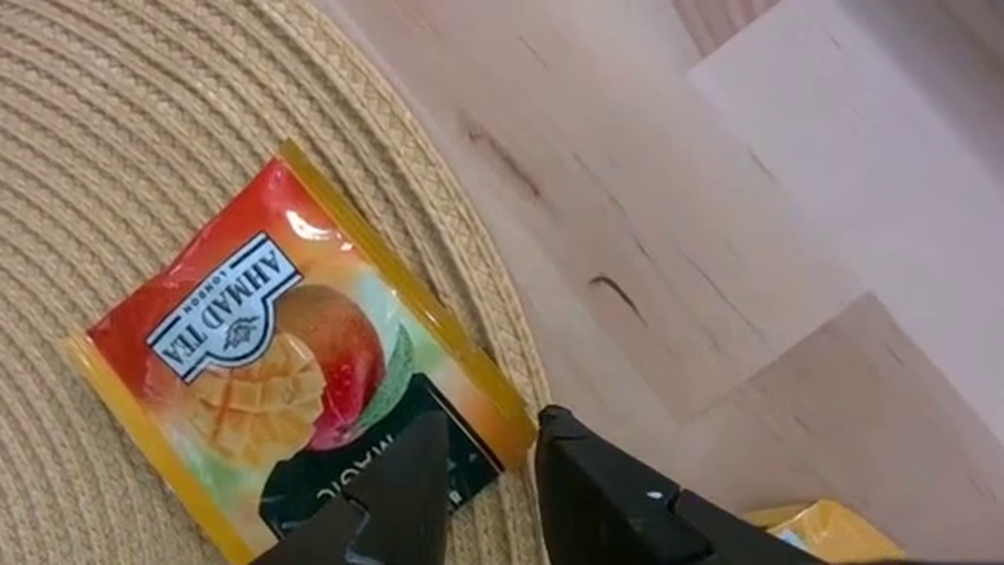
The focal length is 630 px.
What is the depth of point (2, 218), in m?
0.143
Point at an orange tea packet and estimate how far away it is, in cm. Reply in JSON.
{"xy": [279, 352], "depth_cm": 12.5}
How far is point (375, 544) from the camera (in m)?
0.062
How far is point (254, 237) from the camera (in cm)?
12.6
